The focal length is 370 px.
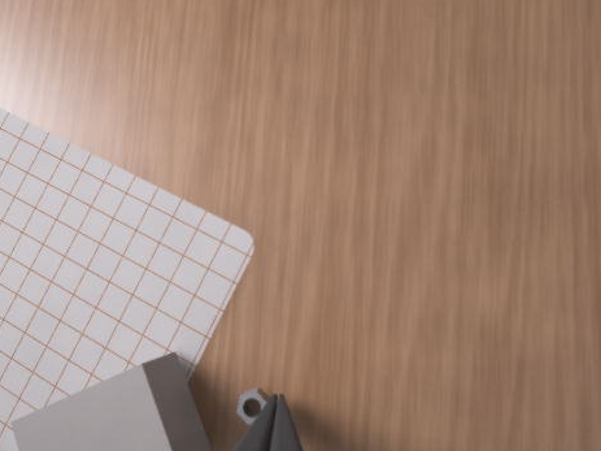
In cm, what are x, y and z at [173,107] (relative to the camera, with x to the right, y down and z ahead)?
(-6.6, -6.1, 19.8)

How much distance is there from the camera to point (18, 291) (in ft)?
0.639

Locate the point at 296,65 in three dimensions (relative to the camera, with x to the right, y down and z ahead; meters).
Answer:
(-0.002, -0.080, 0.191)

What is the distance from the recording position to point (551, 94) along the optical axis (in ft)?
0.554

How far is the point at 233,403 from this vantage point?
0.168 metres

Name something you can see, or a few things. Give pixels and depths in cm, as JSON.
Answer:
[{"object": "nut", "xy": [243, 403], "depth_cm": 16.1}, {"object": "block", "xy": [110, 445], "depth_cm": 14.5}]

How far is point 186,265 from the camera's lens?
18.3cm

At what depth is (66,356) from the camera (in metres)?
0.185

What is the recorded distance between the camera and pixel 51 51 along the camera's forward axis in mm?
216

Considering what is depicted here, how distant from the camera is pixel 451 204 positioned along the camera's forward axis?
168mm

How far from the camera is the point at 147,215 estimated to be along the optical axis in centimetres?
19.0

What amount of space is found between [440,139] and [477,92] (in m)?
0.028
